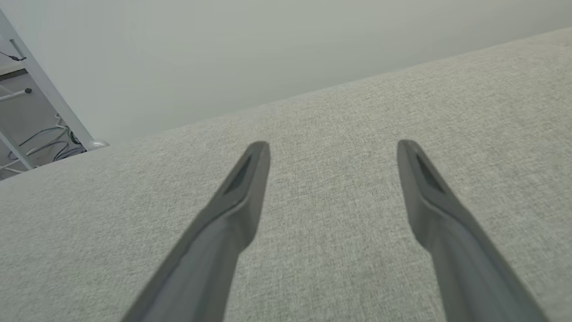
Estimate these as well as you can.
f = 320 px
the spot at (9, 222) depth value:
28.3 cm
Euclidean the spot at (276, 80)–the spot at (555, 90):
42.6 cm
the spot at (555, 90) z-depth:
20.7 cm
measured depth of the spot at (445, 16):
47.7 cm
